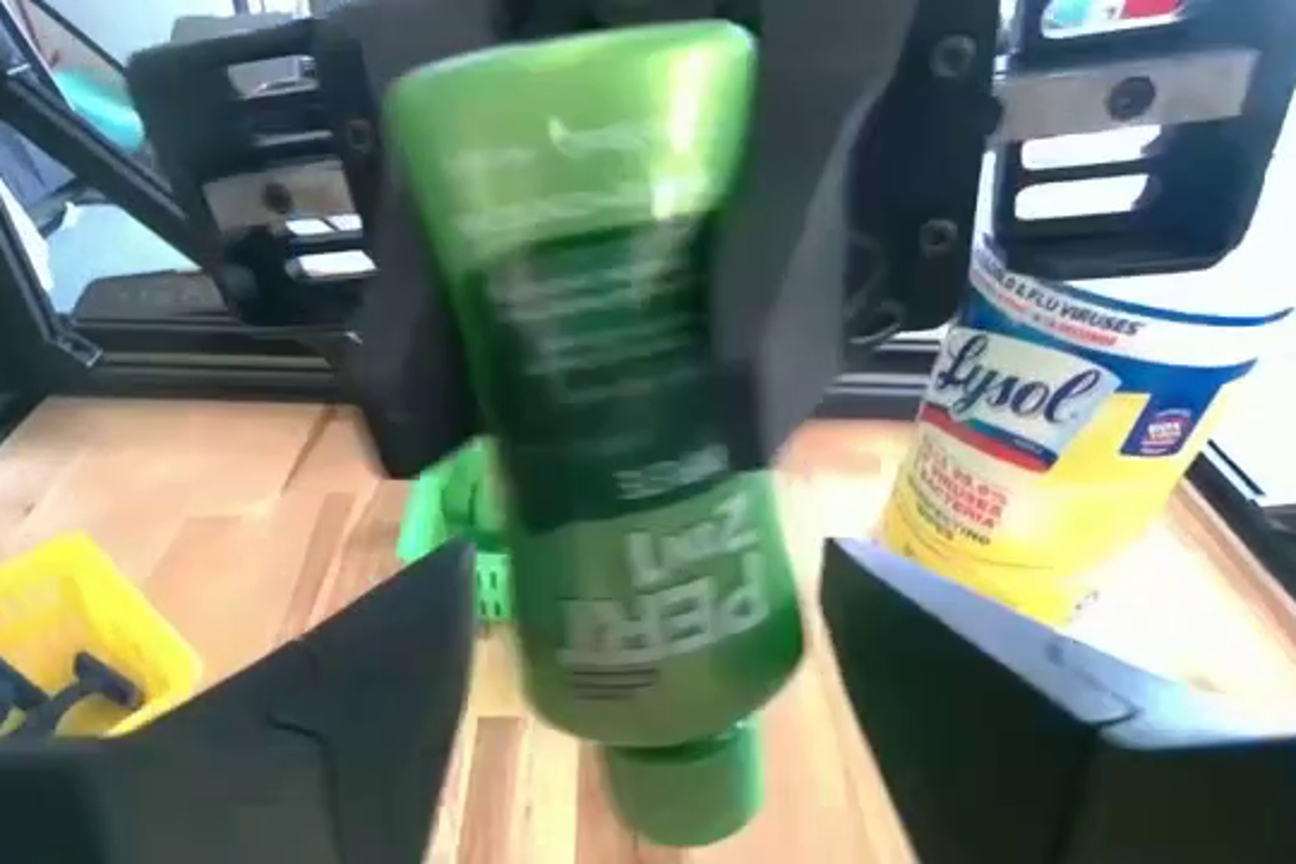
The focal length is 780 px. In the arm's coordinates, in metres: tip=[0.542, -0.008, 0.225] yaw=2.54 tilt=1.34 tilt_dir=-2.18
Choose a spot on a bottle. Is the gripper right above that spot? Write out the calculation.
Bottle: at (610, 409)
Going straight down, the gripper lands at: (663, 563)
Gap right in the image ≈ -0.008 m
Gap up in the image ≈ -0.006 m (as if seen from straight overhead; perspective puts the point's pixel above the landing spot)
Image right, in the arm's axes = (cos(yaw), sin(yaw)) = (cos(2.54), sin(2.54)) = (-0.824, 0.566)
Image up, in the arm's axes = (-sin(yaw), cos(yaw)) = (-0.566, -0.824)
Move = gap right × image right + gap up × image up = -0.008 × (-0.824, 0.566) + (-0.006) × (-0.566, -0.824) = (0.010, 0.000) m
New position = tip + move = (0.542, -0.008) + (0.010, 0.000) = (0.552, -0.008) m
Distance to move = √(0.010² + 0.000²) = 0.010 m
Lined up (within 0.02 m)? 0.010 < 0.02, so yes
